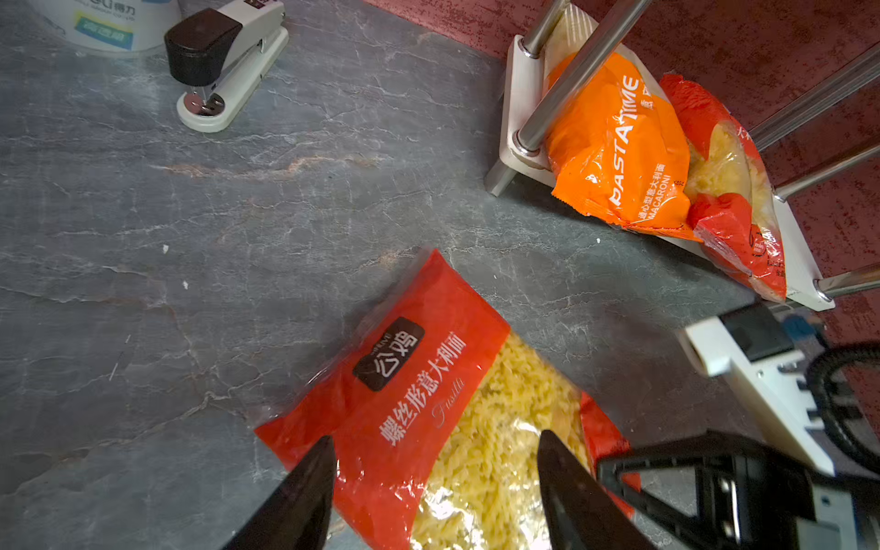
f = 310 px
1. Is the stapler located at the right of the gripper, in this picture? Write 1 for yes and 0 for no.
0
2. how far left or right do the fingers have to go to be in line with the orange PASTATIME bag located at x=618, y=155
No need to be exact. Reply in plain English.
From here, 17 cm to the right.
3. camera image wise should i go up or down to be aiming at the stapler
Reply in plain English.
The gripper should go up.
4. How much reach is still needed along the approach axis to get level with the orange PASTATIME bag located at x=618, y=155? No need to be exact. Reply in plain English.
23 cm more.
5. Tell me whether the jaws would still fall short of the stapler once pushed 10 cm along their axis. Write 1 for yes and 0 for no.
1
6. As the gripper's camera sees it, which way, up or down, to aim at the orange PASTATIME bag located at x=618, y=155? Reply in plain English.
In the picture, up.
